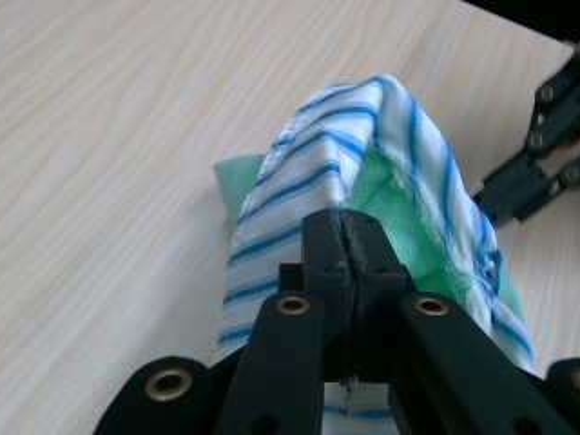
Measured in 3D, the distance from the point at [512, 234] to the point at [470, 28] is 193 millimetres.
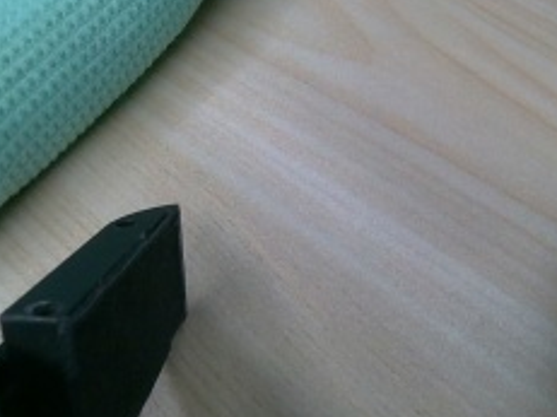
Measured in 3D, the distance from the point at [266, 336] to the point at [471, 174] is 56 millimetres.
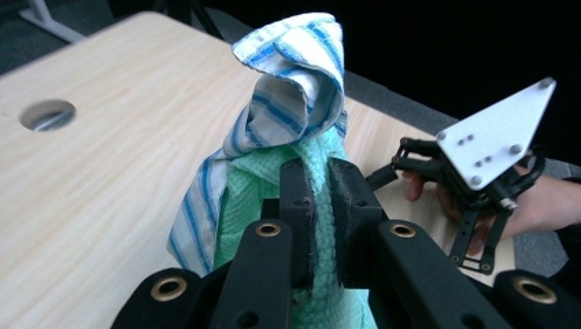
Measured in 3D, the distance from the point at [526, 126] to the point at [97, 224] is 345 millimetres.
